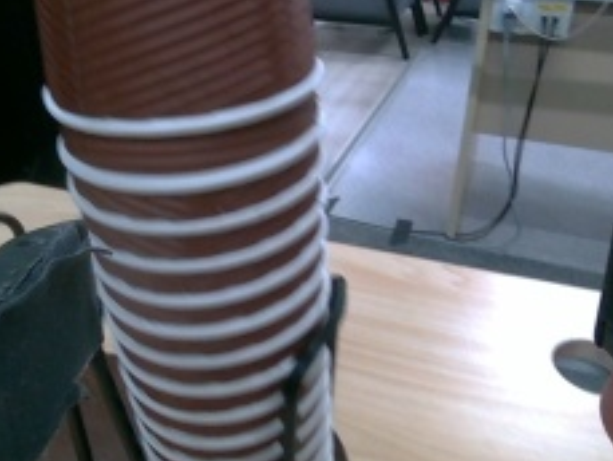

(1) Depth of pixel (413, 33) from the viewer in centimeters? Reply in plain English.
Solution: It's 355 centimetres away.
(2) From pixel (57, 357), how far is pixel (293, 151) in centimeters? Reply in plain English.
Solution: It's about 11 centimetres.
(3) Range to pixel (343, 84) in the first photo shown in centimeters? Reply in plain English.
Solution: Somewhere near 280 centimetres.
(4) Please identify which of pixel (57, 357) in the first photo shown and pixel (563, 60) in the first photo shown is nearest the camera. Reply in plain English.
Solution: Should be pixel (57, 357) in the first photo shown.
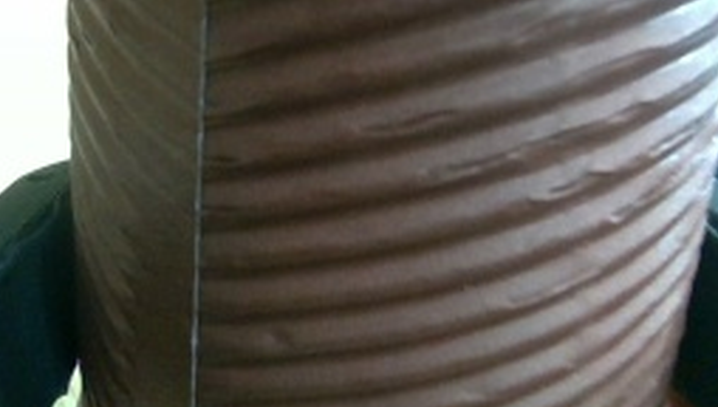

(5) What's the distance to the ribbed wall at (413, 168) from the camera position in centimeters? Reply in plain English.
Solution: The ribbed wall at (413, 168) sits about 5 centimetres away.
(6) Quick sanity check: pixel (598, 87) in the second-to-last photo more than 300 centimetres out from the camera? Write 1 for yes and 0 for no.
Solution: 0
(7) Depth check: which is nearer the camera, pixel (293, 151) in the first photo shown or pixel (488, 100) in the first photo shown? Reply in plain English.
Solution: Pixel (293, 151) in the first photo shown, it seems.
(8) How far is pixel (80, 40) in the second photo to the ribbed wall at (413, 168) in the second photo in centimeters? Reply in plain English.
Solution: Somewhere around 3 centimetres.
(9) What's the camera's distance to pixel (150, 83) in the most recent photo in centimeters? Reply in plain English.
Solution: The camera is 5 centimetres from pixel (150, 83) in the most recent photo.
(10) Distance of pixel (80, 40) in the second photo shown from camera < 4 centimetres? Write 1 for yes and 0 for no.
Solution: 0
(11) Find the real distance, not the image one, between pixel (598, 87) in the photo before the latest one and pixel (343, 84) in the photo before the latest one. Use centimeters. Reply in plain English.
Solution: 158 centimetres
